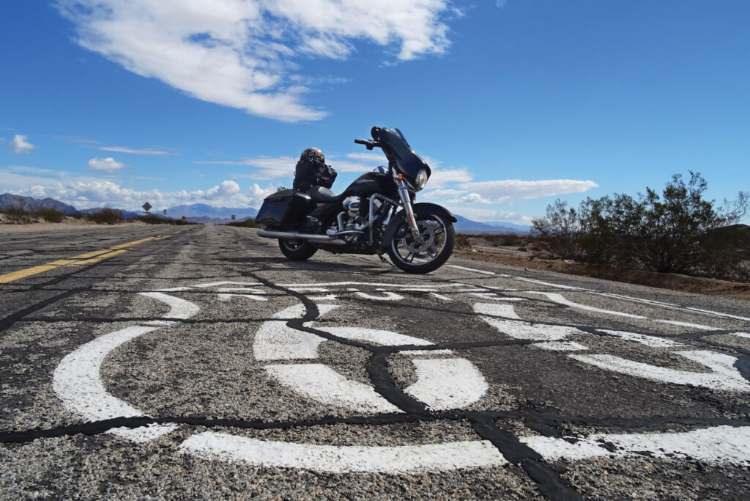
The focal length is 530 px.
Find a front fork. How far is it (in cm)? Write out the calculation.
Position in the image: (408, 209)
Opposite edges: (399, 175), (418, 244)
Size in pixels = √((418 - 399)² + (244 - 175)²) = 72 px
Actual size ≈ 64.6 cm
Depth = focal length · actual size / size in pixels = 530 · 64.6 / 72 = 475.5 cm
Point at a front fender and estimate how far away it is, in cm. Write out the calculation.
Position in the image: (417, 211)
Opposite edges: (382, 236), (444, 207)
Size in pixels = √((444 - 382)² + (236 - 207)²) = 68 px
Actual size ≈ 62.4 cm
Depth = focal length · actual size / size in pixels = 530 · 62.4 / 68 = 486.4 cm
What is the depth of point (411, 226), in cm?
483.5
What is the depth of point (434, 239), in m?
4.88
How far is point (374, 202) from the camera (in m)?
5.08
